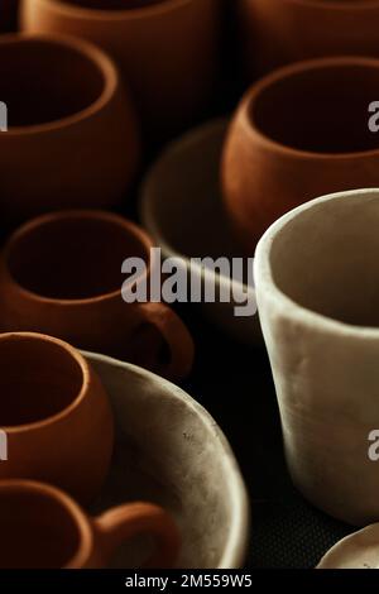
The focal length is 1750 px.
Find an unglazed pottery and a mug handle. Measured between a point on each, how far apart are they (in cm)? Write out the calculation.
Unglazed pottery: pixel (204, 214), depth ≈ 99.6 cm
Mug handle: pixel (139, 525), depth ≈ 70.8 cm
Gap in the image plane ≈ 14.2 cm
Depth gap = 99.6 - 70.8 = 28.8 cm
Total distance = sqrt(gap in the image plane^2 + depth gap^2) = sqrt(14.2^2 + 28.8^2) = 32.1 cm
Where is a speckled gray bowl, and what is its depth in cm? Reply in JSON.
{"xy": [173, 466], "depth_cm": 79.7}
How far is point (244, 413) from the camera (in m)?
0.87
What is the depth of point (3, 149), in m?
0.89
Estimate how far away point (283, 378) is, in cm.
76.6
